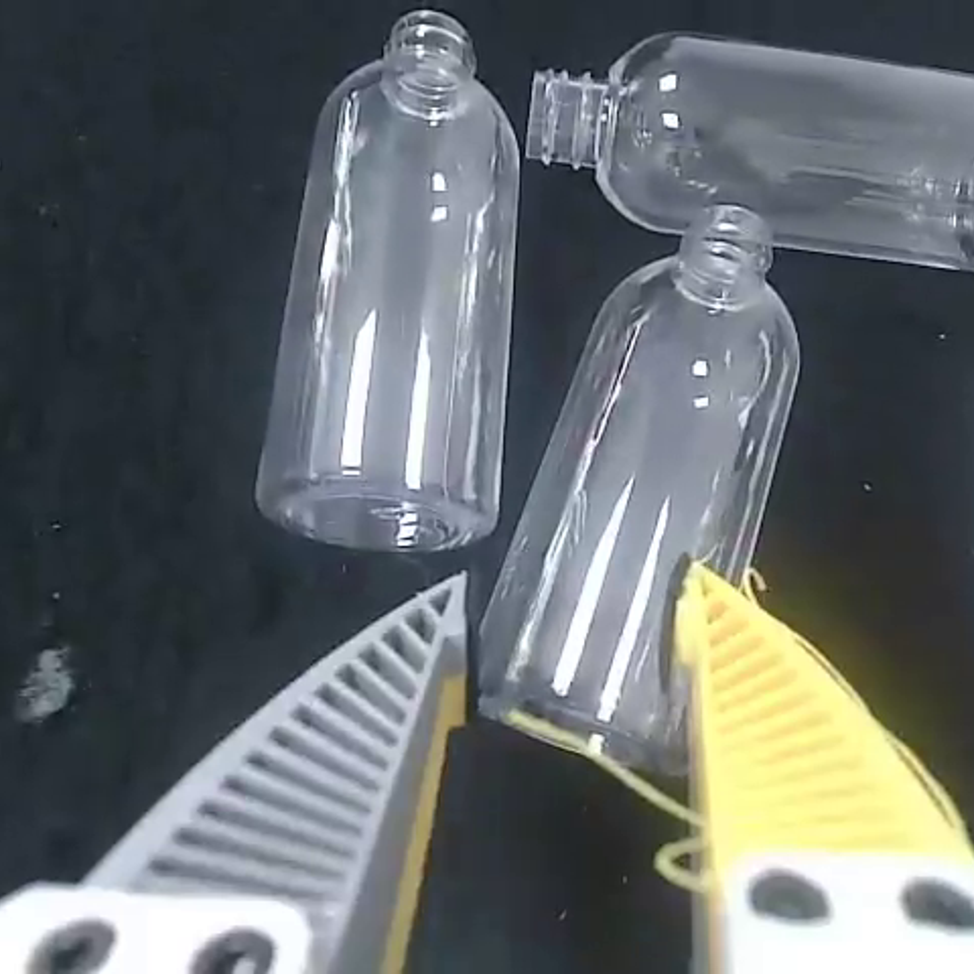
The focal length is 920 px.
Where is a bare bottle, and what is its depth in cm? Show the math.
Position in the image: (654, 449)
Edges: (549, 445), (762, 511)
Span in the image = √((762 - 549)² + (511 - 445)²) = 223 px
Actual span ≈ 4.3 cm
Distance from the camera = focal length × actual span / span in the image = 920 × 4.3 / 223 = 17.7 cm
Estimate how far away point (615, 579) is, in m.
0.161
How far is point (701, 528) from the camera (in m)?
0.166
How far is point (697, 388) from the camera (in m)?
0.175
